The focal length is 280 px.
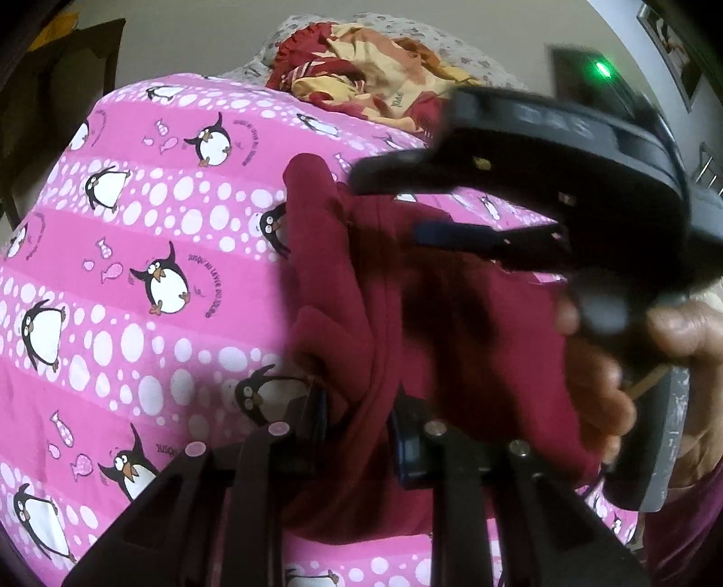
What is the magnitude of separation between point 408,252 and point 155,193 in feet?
0.733

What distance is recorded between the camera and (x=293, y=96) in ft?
1.088

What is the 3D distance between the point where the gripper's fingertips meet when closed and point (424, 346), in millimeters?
71

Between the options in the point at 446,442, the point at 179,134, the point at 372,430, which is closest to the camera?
the point at 446,442

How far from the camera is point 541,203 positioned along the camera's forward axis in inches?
3.32

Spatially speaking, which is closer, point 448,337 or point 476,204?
point 448,337

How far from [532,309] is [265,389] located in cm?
25.1

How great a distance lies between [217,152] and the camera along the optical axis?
0.201 meters

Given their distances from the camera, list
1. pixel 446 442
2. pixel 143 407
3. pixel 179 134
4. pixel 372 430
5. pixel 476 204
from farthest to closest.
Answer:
1. pixel 476 204
2. pixel 179 134
3. pixel 143 407
4. pixel 372 430
5. pixel 446 442

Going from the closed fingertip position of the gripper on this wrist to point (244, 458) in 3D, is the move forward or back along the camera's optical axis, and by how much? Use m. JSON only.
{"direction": "back", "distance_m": 0.069}

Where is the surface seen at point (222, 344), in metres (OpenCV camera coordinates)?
(-0.090, 0.028, 0.168)

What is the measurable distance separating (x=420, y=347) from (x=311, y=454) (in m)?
0.126

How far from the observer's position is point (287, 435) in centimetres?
7.3

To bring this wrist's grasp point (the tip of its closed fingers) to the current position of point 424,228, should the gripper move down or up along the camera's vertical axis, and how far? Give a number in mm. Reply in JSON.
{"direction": "up", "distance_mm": 83}

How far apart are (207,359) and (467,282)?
20.7cm

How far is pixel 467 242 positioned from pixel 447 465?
0.131 metres

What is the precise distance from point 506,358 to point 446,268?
0.289 feet

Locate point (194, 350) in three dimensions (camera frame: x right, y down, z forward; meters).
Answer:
(-0.106, 0.031, 0.157)

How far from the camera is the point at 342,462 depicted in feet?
0.306

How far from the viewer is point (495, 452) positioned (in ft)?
0.217

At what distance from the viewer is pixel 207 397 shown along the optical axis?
0.480 feet

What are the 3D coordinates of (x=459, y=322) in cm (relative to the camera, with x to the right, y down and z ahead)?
(7.7, 1.5, 20.0)

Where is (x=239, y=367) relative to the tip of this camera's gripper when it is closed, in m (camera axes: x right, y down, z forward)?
(-0.076, 0.007, 0.035)

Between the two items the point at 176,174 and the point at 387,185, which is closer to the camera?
the point at 387,185

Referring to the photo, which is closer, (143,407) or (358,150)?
(143,407)

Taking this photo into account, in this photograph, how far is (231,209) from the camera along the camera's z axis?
0.681 ft

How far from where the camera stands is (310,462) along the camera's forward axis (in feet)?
0.219
